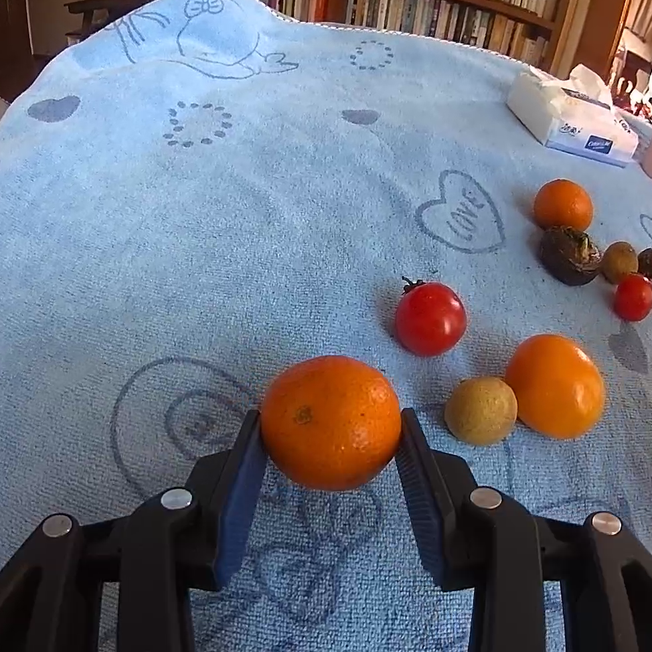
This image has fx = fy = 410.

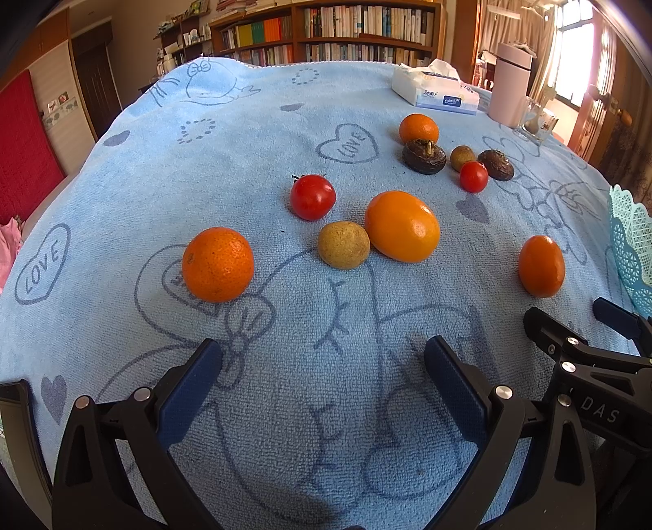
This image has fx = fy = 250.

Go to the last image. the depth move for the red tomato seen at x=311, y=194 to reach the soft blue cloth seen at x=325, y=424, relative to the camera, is closer
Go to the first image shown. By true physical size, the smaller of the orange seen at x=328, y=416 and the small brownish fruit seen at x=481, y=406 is the small brownish fruit.
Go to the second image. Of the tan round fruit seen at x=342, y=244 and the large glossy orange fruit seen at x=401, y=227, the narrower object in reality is the tan round fruit.
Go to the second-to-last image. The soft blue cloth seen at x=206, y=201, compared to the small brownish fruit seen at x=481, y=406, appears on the left side in the image.
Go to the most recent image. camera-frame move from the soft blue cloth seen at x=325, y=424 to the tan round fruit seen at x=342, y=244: 1 cm to the right, 8 cm up and 3 cm forward
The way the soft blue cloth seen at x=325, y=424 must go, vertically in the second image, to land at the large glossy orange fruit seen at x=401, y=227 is up.
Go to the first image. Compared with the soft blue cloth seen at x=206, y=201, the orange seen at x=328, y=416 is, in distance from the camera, closer.
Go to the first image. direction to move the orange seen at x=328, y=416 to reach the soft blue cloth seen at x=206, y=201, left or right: left
